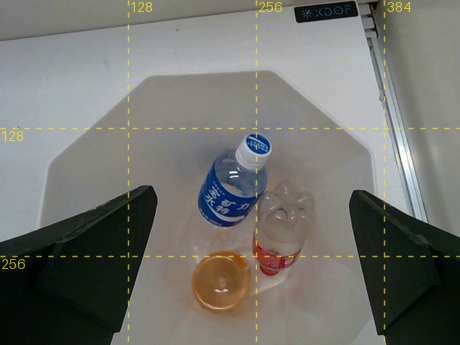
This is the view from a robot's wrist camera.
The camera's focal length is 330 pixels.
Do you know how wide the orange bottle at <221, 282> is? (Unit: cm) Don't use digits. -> six centimetres
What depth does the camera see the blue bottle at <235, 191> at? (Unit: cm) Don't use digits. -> thirty-one centimetres
